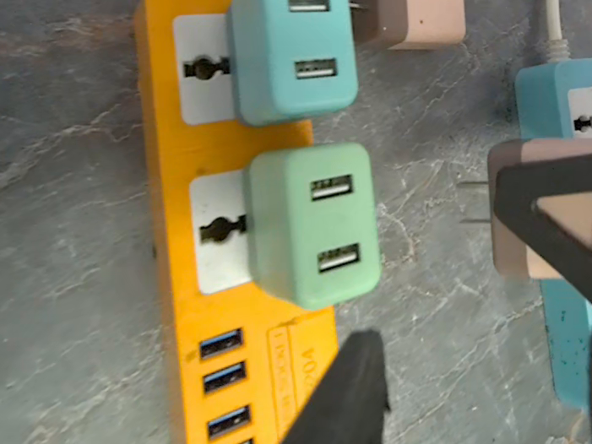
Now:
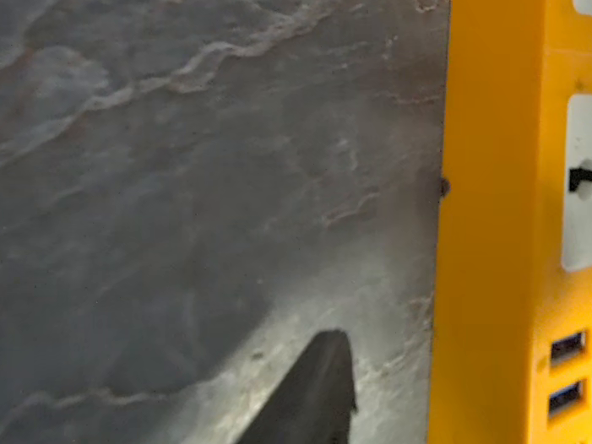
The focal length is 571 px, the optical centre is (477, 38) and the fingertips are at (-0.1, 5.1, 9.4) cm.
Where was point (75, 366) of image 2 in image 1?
out of view
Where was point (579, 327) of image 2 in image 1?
[230, 328]
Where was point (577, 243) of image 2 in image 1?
[215, 274]
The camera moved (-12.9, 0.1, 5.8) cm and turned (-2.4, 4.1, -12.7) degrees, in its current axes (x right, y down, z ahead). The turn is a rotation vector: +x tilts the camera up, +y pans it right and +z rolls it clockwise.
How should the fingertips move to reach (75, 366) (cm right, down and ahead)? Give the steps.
Same point in image 1: out of view, so can't triangulate
Depth ≈ 8.7 cm
Right of the camera ≈ -6.2 cm
Down from the camera ≈ 4.7 cm
Offset = (right, down, depth) - fingertips = (-6.2, 4.7, 8.7) - (-0.1, 5.1, 9.4) = (-6.1, -0.4, -0.7) cm
Would closing now pinch that exact spot? no
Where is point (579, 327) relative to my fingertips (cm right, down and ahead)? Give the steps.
Same point in image 1: (230, 328)
Lens distortion: small
Corrected for the turn = (230, 328) rotated by (2.4, -4.1, 12.7) degrees = (128, 242)
Disparity in x = 128 - 579 = -451 px
Pixels from centre = 128 - 477 = -349 px
Depth = (focal length × move right - pixels from centre × move ahead) / disparity = (571 × (-12.9) - (-349) × 5.8) / (-451) = (-7365.9 - (-2024.2)) / (-451) = -5341.7 / (-451) = 11.8 cm
Right of the camera ≈ 2.1 cm
Down from the camera ≈ 5.6 cm
Offset = (right, down, depth) - fingertips = (2.1, 5.6, 11.8) - (-0.1, 5.1, 9.4) = (2.2, 0.5, 2.4) cm
Would closing now pinch that exact spot? no
